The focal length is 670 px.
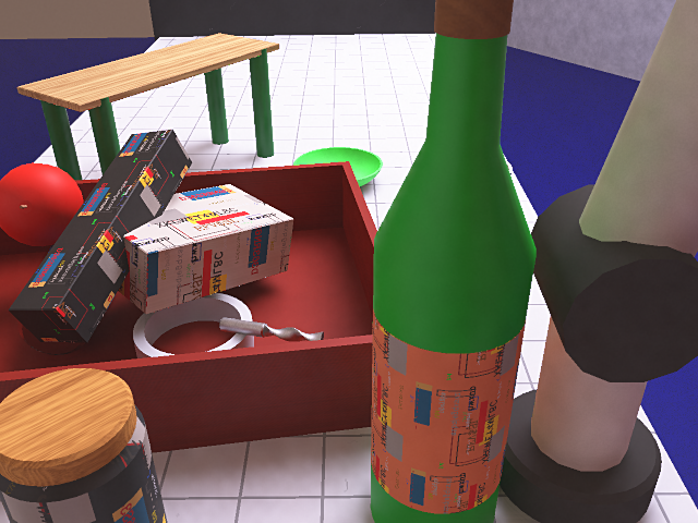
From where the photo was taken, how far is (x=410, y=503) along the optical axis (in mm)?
364

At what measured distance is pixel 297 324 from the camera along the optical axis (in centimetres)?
57.2

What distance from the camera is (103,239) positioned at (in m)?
0.49

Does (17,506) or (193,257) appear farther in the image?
(193,257)

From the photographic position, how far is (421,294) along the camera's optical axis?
29.4 centimetres

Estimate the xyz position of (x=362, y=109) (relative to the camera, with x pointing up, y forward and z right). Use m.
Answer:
(0.241, 1.065, 0.022)

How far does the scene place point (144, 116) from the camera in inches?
41.25

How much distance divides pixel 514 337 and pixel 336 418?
0.612ft

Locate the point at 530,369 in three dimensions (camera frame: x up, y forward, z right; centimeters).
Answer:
(-8.5, 52.4, 14.1)

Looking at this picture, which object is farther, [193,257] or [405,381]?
[193,257]

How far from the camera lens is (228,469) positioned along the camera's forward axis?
1.445 feet

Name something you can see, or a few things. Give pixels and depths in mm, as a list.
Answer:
- box [99,240]: 491 mm
- jar [73,452]: 283 mm

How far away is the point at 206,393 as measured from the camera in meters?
0.43

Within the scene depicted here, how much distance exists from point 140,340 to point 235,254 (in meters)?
0.10

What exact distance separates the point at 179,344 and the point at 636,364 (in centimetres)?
35.4

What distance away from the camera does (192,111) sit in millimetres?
1063

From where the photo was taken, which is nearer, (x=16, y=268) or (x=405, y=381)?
(x=405, y=381)

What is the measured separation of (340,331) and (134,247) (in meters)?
0.18
